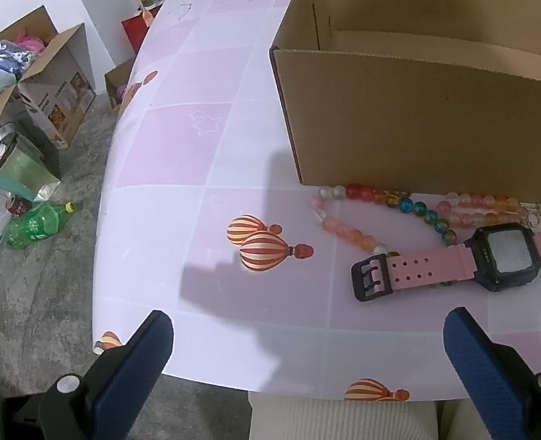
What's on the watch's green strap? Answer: The watch's strap is pink, not green, and it has a dark buckle at its end.
What depth does the camera see the cardboard box at pixel [473, 128] at (inches)? Answer: 6.0 in
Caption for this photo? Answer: Gripper above a tabletop with accessories
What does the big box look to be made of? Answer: It seems to be made of brown cardboard.
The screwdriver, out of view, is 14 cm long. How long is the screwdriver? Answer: 14 cm
